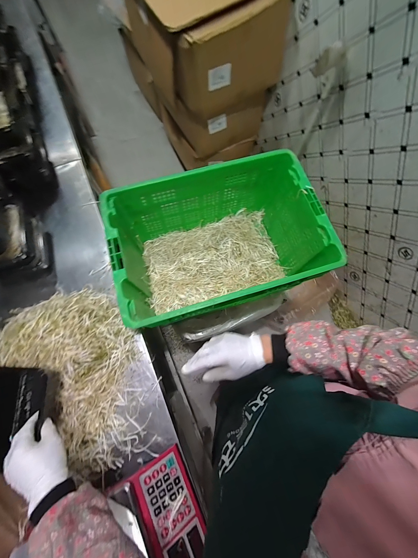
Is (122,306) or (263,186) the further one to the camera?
(263,186)

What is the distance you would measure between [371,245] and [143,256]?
105.4 centimetres

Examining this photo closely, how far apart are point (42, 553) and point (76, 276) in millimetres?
524

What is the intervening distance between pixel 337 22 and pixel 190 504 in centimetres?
148.0

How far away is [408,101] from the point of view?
27.37 inches

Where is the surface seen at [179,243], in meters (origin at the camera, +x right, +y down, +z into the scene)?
(-0.116, -0.139, 0.863)

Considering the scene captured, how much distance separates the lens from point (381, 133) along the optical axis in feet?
2.642

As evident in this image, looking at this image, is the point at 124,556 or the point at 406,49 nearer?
the point at 124,556

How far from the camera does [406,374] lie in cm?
27.1

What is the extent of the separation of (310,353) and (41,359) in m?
0.554

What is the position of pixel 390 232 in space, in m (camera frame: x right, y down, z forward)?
(0.779, -0.200, 0.939)

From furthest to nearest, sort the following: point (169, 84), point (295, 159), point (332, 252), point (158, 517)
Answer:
1. point (169, 84)
2. point (295, 159)
3. point (332, 252)
4. point (158, 517)

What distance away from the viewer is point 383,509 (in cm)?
17.0

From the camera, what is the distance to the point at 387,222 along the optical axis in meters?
0.930

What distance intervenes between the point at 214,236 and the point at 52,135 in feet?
2.261

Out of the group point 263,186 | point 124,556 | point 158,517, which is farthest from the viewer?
point 263,186

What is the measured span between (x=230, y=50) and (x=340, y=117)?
52.1cm

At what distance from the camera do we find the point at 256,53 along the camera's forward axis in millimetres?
952

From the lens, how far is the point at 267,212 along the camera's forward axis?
87.7cm

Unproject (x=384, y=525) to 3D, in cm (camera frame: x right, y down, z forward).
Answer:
(13.1, 18.3, 16.3)

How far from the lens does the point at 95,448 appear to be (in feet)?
1.658

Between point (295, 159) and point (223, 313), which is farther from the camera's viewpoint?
point (223, 313)

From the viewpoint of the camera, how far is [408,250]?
35.60 inches
